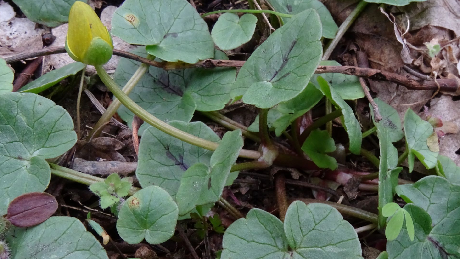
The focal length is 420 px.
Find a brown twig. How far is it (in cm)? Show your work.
Position in the image: (320, 69)
Edge pixels: (10, 61), (456, 83)
Size in pixels = √((456 − 10)² + (83 − 61)²) = 447 px
Actual size ≈ 14.8 cm
Depth = focal length × actual size / size in pixels = 420 × 14.8 / 447 = 13.9 cm
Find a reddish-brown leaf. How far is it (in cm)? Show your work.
Position in the image: (31, 209)
Edge pixels: (7, 216), (56, 201)
Size in pixels = √((56 − 7)² + (216 − 201)²) = 51 px
Actual size ≈ 1.3 cm
Depth = focal length × actual size / size in pixels = 420 × 1.3 / 51 = 10.7 cm
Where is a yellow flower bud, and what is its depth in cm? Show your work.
Position in the image: (87, 36)
Edge pixels: (75, 2), (98, 65)
Size in pixels = √((98 − 75)² + (65 − 2)²) = 67 px
Actual size ≈ 1.7 cm
Depth = focal length × actual size / size in pixels = 420 × 1.7 / 67 = 10.7 cm
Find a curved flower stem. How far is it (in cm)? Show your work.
Position in the image: (160, 123)
Edge pixels: (94, 67), (258, 158)
Size in pixels = √((258 − 94)² + (158 − 67)²) = 188 px
Actual size ≈ 5.3 cm
Depth = focal length × actual size / size in pixels = 420 × 5.3 / 188 = 11.8 cm
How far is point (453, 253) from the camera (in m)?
0.111
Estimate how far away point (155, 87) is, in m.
0.141
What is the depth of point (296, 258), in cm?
10.0
